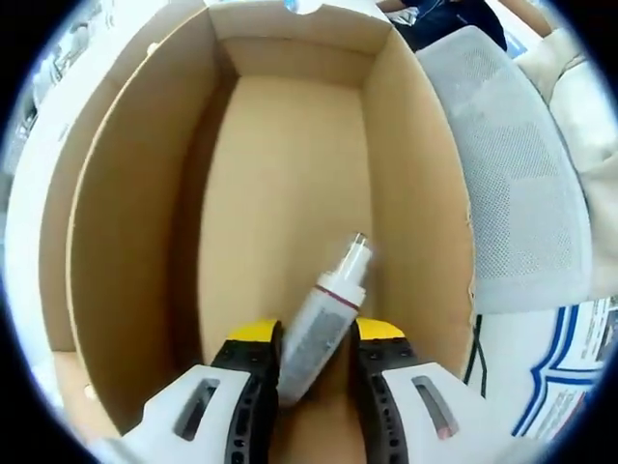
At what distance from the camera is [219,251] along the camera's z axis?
0.124 meters

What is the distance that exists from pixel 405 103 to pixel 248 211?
126 millimetres

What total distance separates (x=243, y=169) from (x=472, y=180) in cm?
27.8

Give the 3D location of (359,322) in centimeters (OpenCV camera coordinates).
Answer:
(2.3, 5.0, 10.1)

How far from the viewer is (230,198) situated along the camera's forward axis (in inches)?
5.18

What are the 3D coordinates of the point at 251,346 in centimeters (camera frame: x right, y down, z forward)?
(-2.9, 5.2, 7.8)

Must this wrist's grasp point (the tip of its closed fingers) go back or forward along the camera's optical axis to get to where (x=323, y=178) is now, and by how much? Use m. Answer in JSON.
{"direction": "forward", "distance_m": 0.025}

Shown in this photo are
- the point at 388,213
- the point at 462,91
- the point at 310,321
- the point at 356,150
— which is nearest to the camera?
the point at 310,321

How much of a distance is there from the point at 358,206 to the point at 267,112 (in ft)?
0.361

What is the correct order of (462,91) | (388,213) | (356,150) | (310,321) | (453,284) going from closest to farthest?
(453,284) < (310,321) < (388,213) < (356,150) < (462,91)

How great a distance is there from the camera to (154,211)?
0.300 ft

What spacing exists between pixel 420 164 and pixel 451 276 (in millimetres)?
59

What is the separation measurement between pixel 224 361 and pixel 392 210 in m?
0.122

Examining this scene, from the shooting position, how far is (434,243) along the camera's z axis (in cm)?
8.5

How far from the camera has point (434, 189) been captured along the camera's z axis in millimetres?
85

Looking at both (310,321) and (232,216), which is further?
(232,216)

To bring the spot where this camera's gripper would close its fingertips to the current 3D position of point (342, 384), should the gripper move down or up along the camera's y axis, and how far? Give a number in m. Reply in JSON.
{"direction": "down", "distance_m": 0.064}

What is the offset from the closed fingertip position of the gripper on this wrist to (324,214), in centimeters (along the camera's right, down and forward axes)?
(0.9, -6.2, 2.0)

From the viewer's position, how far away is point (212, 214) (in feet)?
0.418

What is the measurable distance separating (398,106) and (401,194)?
0.061m

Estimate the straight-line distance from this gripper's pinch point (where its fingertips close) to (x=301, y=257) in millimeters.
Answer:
35

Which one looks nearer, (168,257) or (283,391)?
(283,391)

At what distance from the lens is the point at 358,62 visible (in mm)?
140

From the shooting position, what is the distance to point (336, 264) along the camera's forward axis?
5.50 inches

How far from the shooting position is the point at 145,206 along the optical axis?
8.2 cm

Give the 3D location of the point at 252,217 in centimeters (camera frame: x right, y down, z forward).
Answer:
(-4.3, -0.9, 13.3)

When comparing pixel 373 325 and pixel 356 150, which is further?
pixel 356 150
